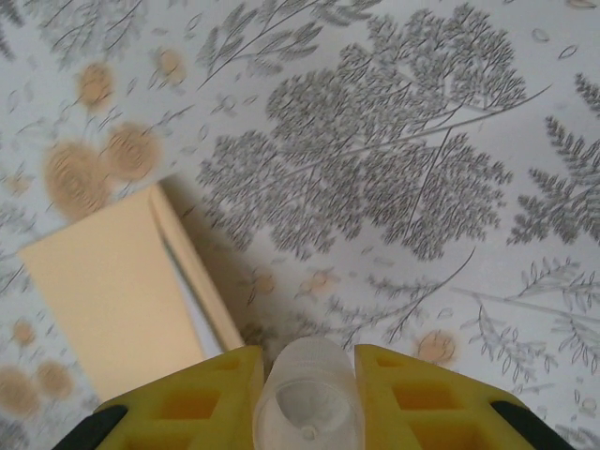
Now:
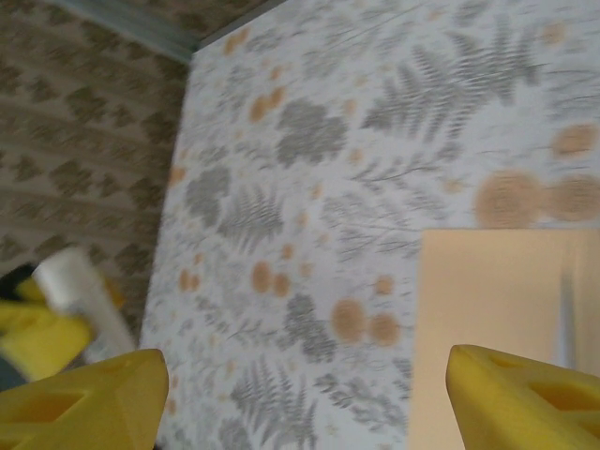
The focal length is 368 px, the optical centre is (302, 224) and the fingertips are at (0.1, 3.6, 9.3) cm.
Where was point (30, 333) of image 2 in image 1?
out of view
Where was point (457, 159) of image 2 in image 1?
[2, 149]
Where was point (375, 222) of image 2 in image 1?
out of view
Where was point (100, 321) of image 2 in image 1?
out of view
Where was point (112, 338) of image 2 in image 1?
out of view
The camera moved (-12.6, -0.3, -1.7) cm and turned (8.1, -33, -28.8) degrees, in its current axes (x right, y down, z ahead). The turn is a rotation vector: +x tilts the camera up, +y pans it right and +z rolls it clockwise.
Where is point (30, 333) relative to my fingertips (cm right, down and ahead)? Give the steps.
Same point in image 1: out of view, so can't triangulate
Depth by eye ≈ 18.3 cm
Right of the camera ≈ -13.8 cm
Down from the camera ≈ 5.5 cm
Offset = (right, down, depth) − fingertips = (-13.8, 5.5, 18.3) − (0.1, 3.6, 9.3) = (-13.9, 1.9, 9.0) cm
Is that point where the fingertips would close? no
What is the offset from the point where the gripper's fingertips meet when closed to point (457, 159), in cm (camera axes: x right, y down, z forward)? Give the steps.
Same point in image 1: (2, 149)
Lens distortion: small
With the camera's turn undone = (2, 149) rotated by (-8.1, 33, 28.8) degrees = (301, 152)
Disparity in x = 301 − 457 = -156 px
Pixels from centre = 301 − 302 = -1 px
Depth = (focal length × move right − pixels from centre × move ahead) ÷ disparity = (368 × (-12.6) − (-1) × (-1.7)) ÷ (-156) = (-4636.8 − 1.7) ÷ (-156) = -4638.5 ÷ (-156) = 29.7 cm
Right of the camera = (x − centre x) × depth ÷ focal length = (457 − 302) × 29.7 ÷ 368 = 12.5 cm
Down from the camera = (y − centre y) × depth ÷ focal length = (159 − 224) × 29.7 ÷ 368 = -5.2 cm
Offset = (right, down, depth) − fingertips = (12.5, -5.2, 29.7) − (0.1, 3.6, 9.3) = (12.4, -8.8, 20.4) cm
Is that point where the fingertips would close? no
